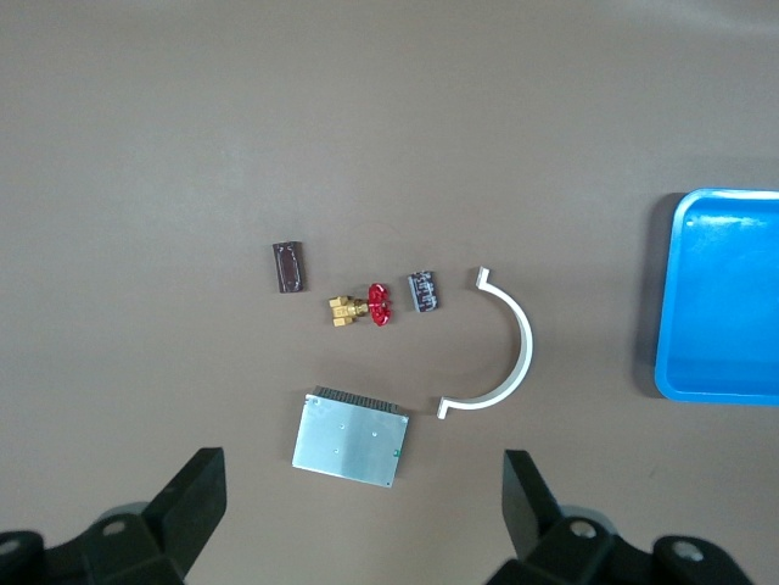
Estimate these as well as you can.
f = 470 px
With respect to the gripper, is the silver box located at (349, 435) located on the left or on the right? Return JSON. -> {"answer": "left"}
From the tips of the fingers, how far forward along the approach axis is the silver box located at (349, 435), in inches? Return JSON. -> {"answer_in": 16.2}
